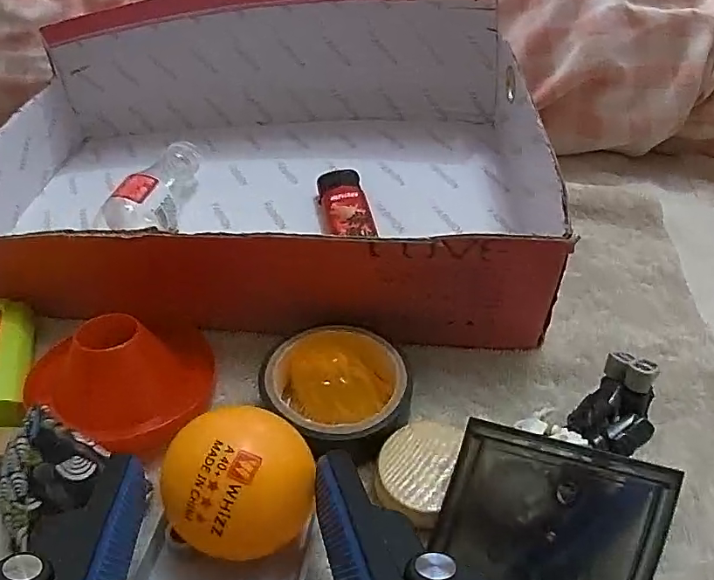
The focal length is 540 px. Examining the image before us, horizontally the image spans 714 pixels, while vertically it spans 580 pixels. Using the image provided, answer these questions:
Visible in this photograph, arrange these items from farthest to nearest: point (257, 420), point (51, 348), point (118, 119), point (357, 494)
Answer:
point (118, 119) > point (51, 348) > point (257, 420) > point (357, 494)

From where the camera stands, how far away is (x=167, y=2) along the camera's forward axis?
0.262 metres

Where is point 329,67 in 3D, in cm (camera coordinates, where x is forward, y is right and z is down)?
(29.0, -1.1, -12.7)

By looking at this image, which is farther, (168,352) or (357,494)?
(168,352)

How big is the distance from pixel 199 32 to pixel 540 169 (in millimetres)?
204

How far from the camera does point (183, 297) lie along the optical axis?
190mm

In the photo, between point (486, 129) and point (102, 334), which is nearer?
point (102, 334)

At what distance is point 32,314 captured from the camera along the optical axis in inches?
8.08

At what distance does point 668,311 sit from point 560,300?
52 mm

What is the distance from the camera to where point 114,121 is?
322 millimetres

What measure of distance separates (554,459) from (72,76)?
34.0 centimetres

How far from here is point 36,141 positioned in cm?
28.1

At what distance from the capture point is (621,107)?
0.284 meters

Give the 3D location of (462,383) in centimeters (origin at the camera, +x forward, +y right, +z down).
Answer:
(18.1, 3.7, 3.1)

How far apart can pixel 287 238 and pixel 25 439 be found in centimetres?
9.7

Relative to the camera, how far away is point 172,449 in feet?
0.388

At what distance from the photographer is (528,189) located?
22.4 cm
